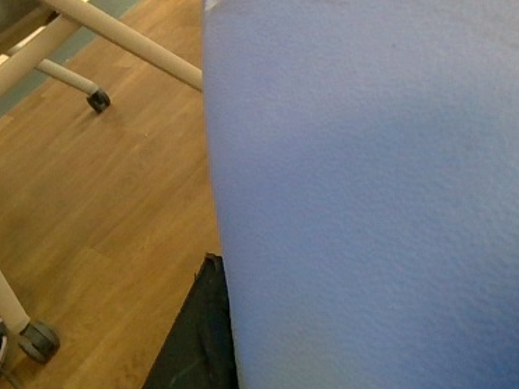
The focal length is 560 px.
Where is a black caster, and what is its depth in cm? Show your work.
Pixel: (39, 340)
Opposite edges: (25, 328), (52, 354)
Apparent size = sqrt((52 - 25)^2 + (354 - 328)^2) = 37 px
Real size ≈ 5.4 cm
Depth = focal length * real size / apparent size = 560 * 5.4 / 37 = 81.7 cm
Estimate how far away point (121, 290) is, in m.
0.823
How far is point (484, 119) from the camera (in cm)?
7.5
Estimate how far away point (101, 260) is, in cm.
89.9
